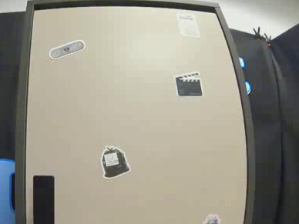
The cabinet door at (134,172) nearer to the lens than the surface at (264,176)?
yes

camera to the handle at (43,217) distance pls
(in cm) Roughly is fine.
30cm

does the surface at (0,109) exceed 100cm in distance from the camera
no

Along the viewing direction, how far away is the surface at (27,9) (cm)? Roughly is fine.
40cm

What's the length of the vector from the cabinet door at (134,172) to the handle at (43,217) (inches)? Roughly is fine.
6in

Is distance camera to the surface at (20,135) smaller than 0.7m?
yes

